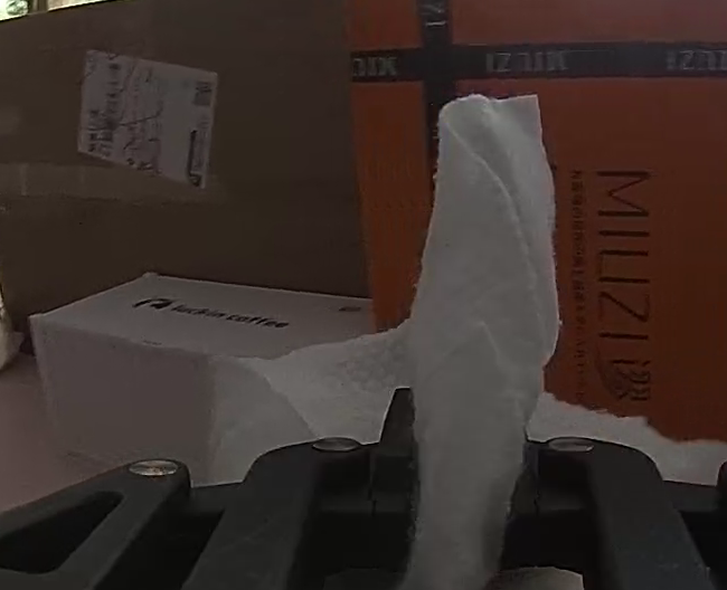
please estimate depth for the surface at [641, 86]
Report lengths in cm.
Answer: The camera is 33.8cm from the surface at [641, 86].
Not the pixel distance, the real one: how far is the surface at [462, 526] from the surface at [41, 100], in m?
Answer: About 0.624m.
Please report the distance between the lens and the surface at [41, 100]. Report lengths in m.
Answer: I'd estimate 0.627m.
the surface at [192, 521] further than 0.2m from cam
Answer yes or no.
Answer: No.
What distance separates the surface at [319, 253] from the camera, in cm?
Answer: The surface at [319, 253] sits about 52.1cm away.
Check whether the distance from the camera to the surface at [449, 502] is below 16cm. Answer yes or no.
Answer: Yes.
